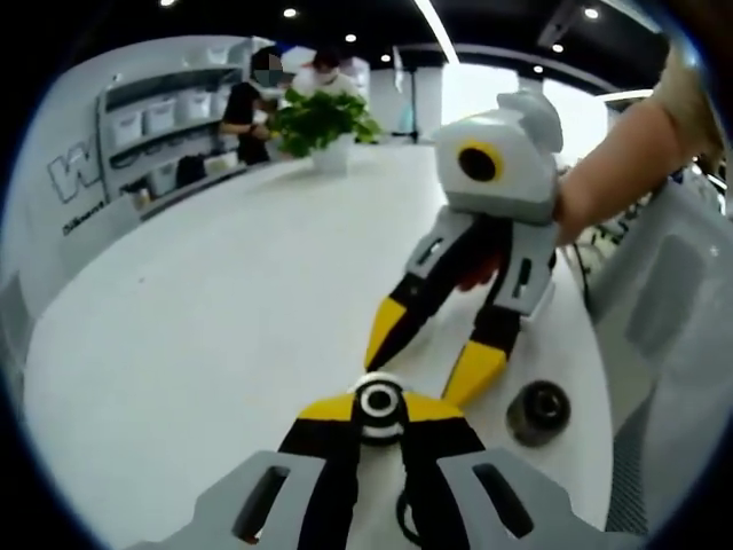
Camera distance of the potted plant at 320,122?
About 582 mm from the camera.
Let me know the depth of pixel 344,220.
375 mm.
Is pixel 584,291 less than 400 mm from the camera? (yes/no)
yes
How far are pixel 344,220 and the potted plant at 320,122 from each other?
Around 433 mm, point to point.
